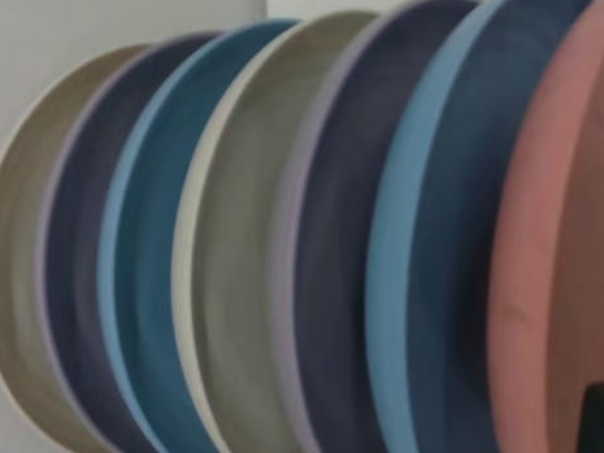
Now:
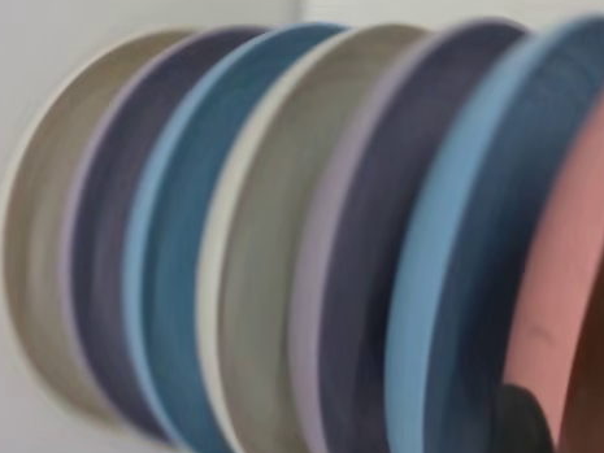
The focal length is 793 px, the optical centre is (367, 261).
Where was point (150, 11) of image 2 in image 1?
[107, 45]
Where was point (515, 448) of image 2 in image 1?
on the gripper
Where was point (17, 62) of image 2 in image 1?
out of view
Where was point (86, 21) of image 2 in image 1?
[45, 67]
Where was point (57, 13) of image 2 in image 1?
[15, 65]
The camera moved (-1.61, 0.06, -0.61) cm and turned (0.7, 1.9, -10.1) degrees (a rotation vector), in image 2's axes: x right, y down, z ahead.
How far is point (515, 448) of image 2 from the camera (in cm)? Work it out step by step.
Same point in image 1: it moves with the camera, so can't triangulate
Depth ~ 10.3 cm
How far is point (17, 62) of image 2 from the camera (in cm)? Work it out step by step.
Same point in image 1: out of view, so can't triangulate
Depth ~ 43.4 cm
